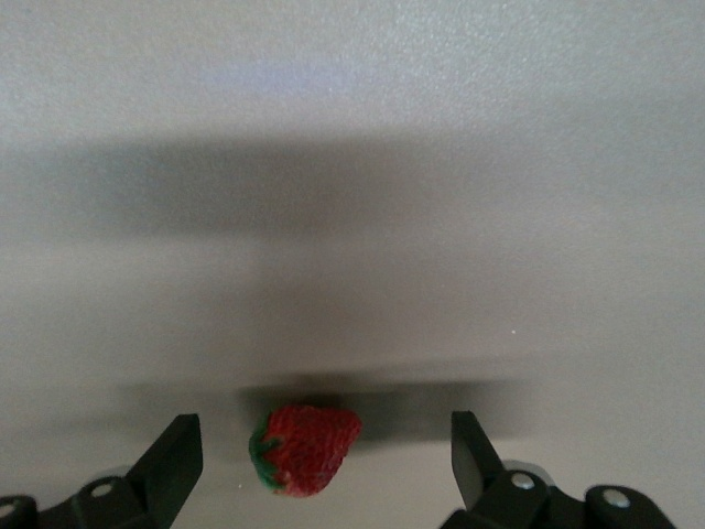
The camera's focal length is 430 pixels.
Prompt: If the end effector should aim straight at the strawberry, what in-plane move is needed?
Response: Left 0.9 cm / down 0.1 cm.

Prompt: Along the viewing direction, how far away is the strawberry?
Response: Approx. 14.8 cm.

